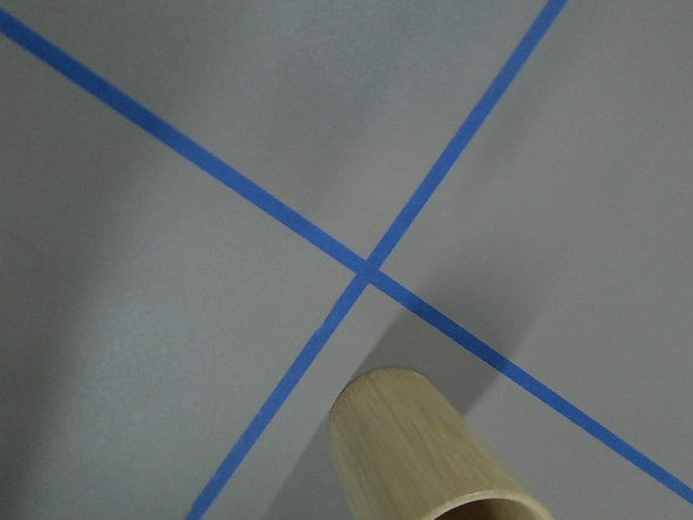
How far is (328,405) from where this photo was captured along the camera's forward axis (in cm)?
33.1

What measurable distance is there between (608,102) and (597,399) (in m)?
0.201

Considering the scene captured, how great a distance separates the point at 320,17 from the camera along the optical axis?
0.939 feet

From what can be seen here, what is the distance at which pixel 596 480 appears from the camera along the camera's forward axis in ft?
1.274

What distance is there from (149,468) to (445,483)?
18.4 cm

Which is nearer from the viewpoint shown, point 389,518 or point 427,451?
point 389,518

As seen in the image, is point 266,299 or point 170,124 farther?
point 266,299

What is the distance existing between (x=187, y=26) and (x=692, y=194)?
13.15 inches

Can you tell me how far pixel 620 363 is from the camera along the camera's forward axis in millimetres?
372

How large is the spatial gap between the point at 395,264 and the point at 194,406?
14.5 cm

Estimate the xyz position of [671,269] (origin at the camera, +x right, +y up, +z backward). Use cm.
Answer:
(22.4, -0.7, -36.7)

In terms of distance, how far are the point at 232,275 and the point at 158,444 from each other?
0.358 feet

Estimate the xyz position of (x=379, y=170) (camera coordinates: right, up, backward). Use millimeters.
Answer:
(19, 52, -309)

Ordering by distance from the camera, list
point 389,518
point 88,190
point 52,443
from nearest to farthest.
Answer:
point 389,518 → point 88,190 → point 52,443

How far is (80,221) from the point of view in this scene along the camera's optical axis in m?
0.279

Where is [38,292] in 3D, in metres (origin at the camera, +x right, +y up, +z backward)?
(-0.162, -0.017, -0.281)

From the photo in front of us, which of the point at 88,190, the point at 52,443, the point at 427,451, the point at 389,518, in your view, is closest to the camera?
the point at 389,518

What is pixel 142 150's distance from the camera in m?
0.279

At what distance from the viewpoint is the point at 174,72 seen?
0.905 ft

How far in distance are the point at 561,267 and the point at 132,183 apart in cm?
26.5

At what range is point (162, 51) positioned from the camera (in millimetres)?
273

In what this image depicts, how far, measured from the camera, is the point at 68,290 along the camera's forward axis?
285mm
